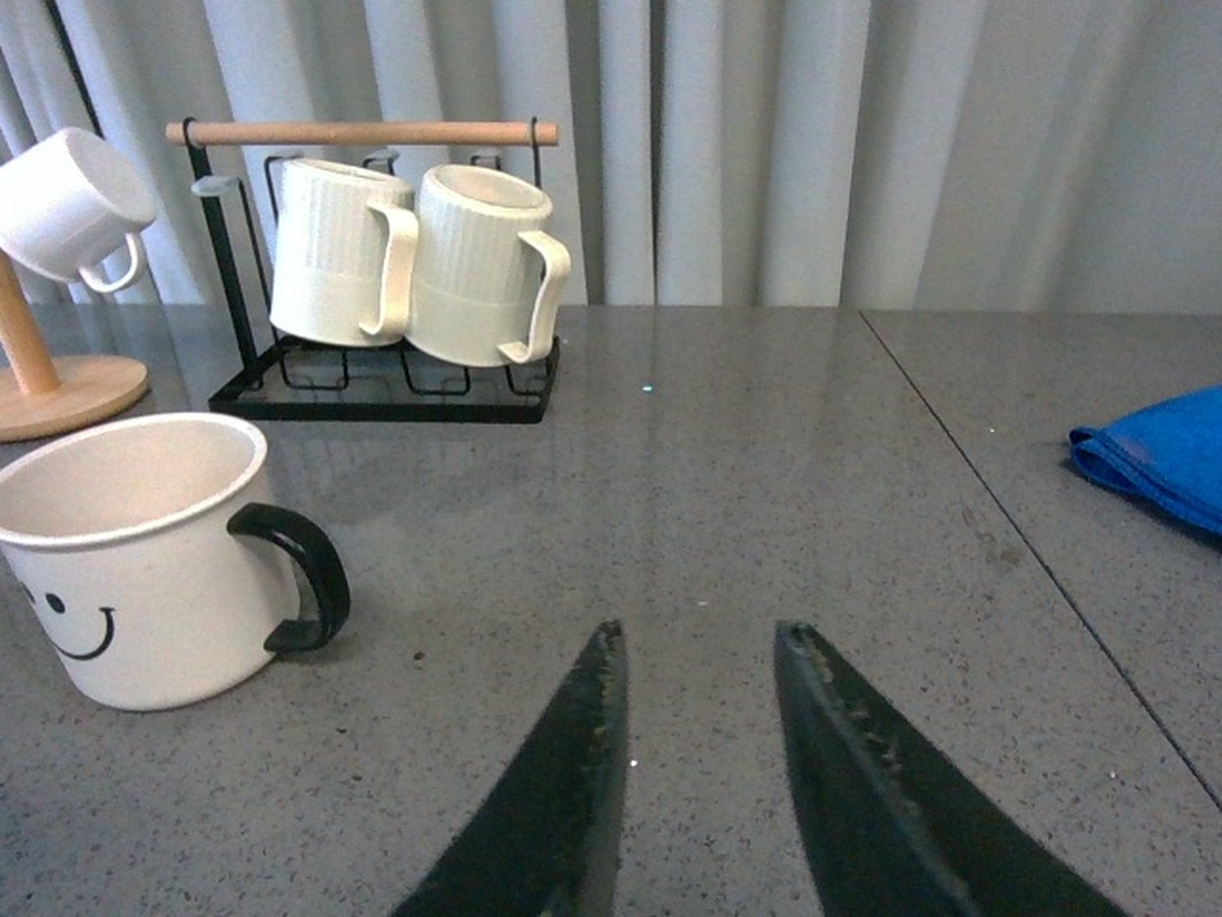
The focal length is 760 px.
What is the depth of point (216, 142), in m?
0.492
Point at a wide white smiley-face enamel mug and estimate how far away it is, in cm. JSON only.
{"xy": [125, 562], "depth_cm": 25.2}
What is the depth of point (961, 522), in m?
0.407
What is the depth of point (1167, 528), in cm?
39.8
